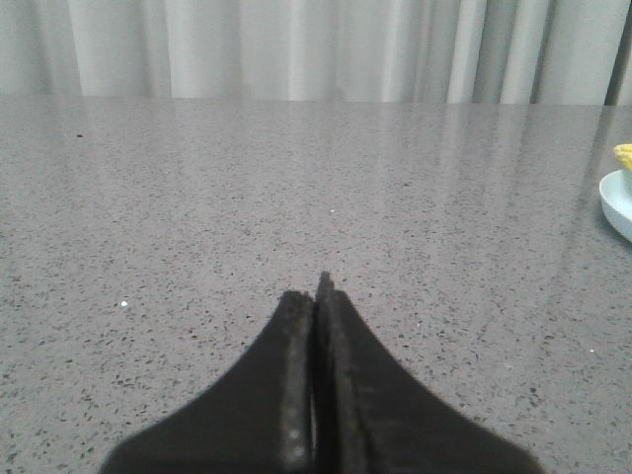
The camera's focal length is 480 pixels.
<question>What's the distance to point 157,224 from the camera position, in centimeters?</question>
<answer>Looks like 34.0 cm.</answer>
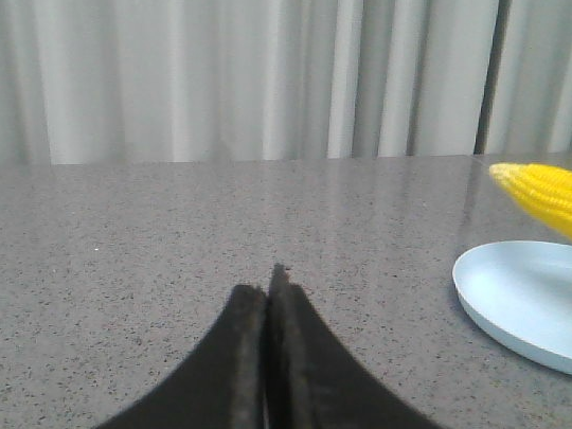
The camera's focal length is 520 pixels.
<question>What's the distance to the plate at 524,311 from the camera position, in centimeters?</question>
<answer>Looks like 42.6 cm.</answer>
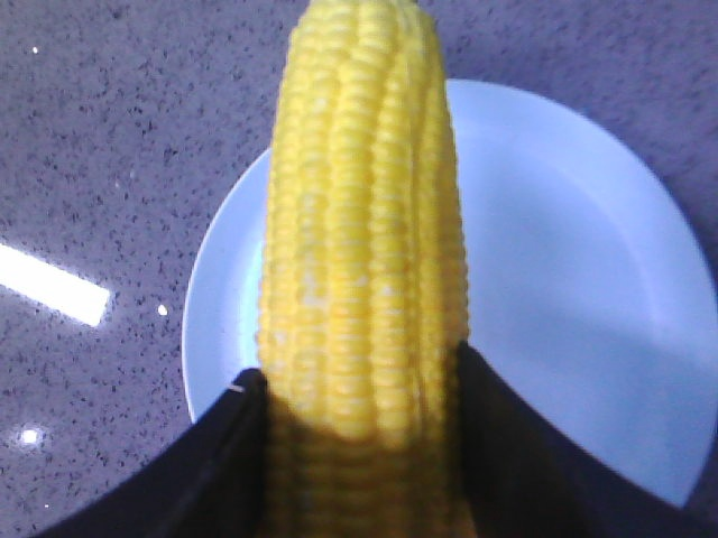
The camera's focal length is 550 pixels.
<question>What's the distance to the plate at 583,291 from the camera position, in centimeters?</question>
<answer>Looks like 19.2 cm.</answer>
